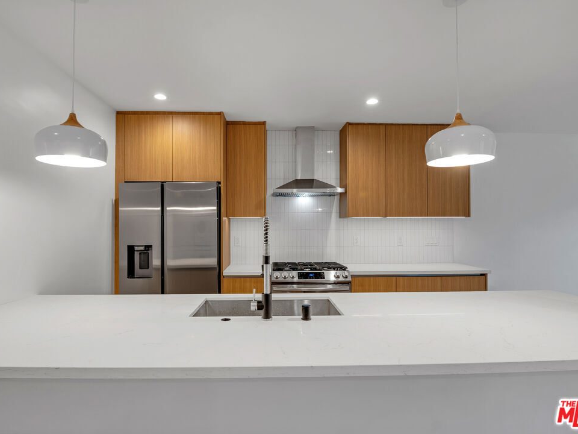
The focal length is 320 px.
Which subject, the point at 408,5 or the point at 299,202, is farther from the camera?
the point at 299,202

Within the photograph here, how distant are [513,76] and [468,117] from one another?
98 centimetres

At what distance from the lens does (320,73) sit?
7.97 feet

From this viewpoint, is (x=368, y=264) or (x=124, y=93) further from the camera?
(x=368, y=264)

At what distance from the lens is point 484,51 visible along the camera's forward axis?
217 centimetres

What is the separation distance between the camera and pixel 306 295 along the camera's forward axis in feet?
6.65

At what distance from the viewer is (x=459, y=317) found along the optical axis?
1538mm

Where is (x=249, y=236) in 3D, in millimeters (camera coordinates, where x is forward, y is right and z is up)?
(3851, -478, -236)

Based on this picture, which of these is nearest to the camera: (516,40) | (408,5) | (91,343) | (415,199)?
(91,343)

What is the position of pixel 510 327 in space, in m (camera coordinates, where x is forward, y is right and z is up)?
(1.39, 0.94, -0.47)

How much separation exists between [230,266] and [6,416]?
2511 millimetres

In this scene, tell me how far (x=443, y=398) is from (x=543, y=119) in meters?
3.70

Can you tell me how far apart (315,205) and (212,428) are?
3.00 metres

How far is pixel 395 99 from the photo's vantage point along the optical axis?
296cm

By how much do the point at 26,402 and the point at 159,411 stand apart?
48 centimetres

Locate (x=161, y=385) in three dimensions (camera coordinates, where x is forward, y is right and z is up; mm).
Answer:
(1144, -462, -607)

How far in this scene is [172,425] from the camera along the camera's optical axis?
1.14 m

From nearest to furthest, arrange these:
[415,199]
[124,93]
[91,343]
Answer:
[91,343] → [124,93] → [415,199]

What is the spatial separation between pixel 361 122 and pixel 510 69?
57.4 inches

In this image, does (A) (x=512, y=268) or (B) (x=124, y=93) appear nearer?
(B) (x=124, y=93)

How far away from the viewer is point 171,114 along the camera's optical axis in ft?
10.4

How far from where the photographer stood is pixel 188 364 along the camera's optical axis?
1003 millimetres

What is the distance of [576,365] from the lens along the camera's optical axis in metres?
1.07
